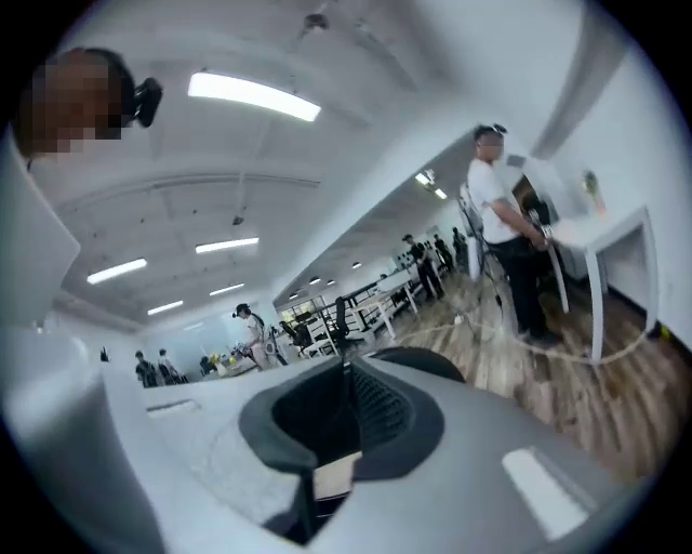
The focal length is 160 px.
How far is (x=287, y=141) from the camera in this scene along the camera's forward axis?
2.070m

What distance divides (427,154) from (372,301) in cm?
263.1

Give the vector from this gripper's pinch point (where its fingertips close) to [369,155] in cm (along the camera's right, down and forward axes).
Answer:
(37.2, -212.8, 228.7)

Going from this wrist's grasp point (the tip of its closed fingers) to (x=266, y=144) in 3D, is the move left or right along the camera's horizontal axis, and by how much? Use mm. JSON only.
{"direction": "left", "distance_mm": 1244}

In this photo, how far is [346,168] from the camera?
9.054 feet

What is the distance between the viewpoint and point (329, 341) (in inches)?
119.61

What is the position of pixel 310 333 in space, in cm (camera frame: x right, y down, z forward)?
(-66.5, 102.9, 279.7)

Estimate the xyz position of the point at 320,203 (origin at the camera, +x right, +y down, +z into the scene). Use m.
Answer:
(-0.609, -1.624, 3.429)

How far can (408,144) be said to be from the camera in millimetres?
1935

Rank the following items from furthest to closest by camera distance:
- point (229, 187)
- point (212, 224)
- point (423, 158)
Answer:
1. point (212, 224)
2. point (229, 187)
3. point (423, 158)

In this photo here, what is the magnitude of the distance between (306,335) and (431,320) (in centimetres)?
259.8

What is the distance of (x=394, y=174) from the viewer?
2.240 meters

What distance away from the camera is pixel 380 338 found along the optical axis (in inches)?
124.38

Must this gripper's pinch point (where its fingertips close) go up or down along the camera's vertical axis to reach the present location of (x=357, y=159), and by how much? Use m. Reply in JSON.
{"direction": "up", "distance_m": 2.161}

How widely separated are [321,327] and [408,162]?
315.3 centimetres

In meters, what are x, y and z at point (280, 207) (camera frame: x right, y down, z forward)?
(-1.658, -1.713, 3.668)

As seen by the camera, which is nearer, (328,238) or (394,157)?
(394,157)

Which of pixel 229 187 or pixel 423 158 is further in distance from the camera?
pixel 229 187

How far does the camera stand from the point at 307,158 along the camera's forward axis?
260.3 cm

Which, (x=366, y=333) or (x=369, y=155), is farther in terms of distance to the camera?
(x=366, y=333)

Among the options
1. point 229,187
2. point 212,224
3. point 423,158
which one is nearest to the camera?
point 423,158

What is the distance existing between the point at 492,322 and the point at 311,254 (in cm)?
384.8

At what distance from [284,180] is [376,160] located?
1742 mm

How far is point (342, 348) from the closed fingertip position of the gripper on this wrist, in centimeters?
359.9

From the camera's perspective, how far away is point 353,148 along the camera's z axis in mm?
2540

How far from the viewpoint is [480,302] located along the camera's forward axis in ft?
7.570

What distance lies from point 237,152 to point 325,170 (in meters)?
1.798
